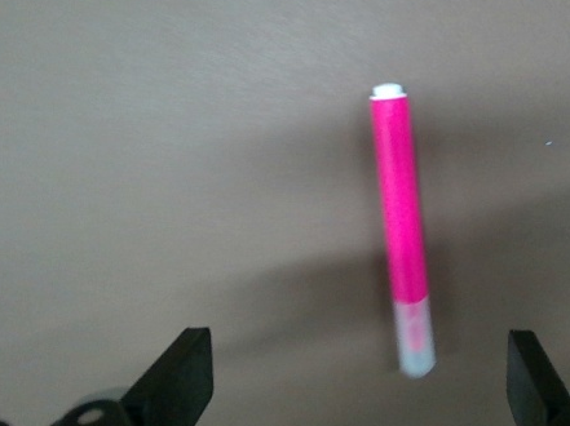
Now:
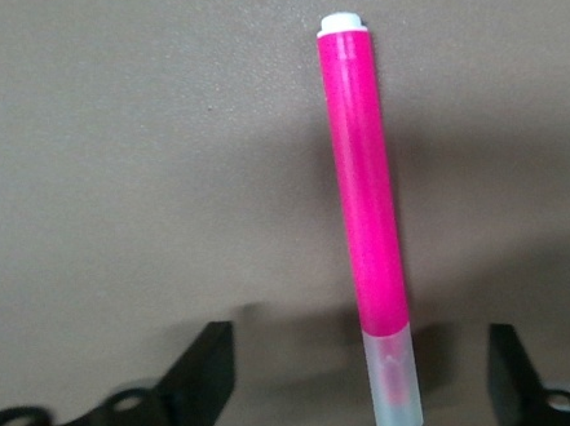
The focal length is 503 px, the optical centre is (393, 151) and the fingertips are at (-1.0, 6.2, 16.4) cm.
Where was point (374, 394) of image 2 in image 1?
[399, 343]
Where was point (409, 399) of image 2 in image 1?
[426, 346]
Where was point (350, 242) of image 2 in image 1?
[388, 240]
